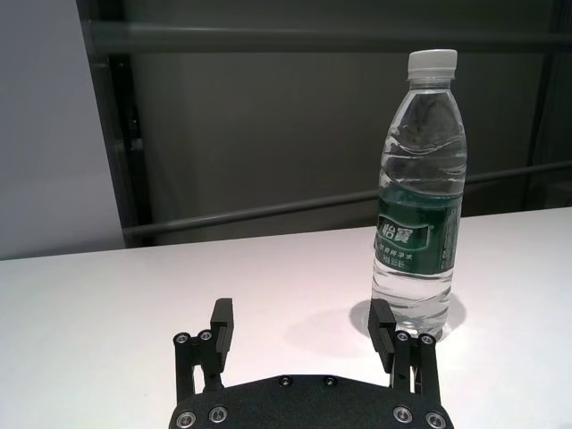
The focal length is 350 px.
- What's the 3D distance the bottle @ [418, 205] to the surface at [241, 50] (m)?
- 0.530m
- Give me the depth of the bottle @ [418, 205]. (in m)
- 0.243m
- Seen from the camera, which is farther off, the surface at [241, 50] or the surface at [270, 214]?
- the surface at [270, 214]
- How far is the surface at [479, 154] from where the picture was taken (m)?
- 1.081m
- camera to the surface at [244, 70] distance pls
(in m)
- 0.802m
- camera to the surface at [570, 264] distance pls
(in m)
- 0.402m
- Would you say the surface at [418, 56] lies more than 0.4m from where the camera is? (Y/N)
- N
- what's the real distance the surface at [270, 214] to the surface at [244, 70]
(in m)
- 0.339m
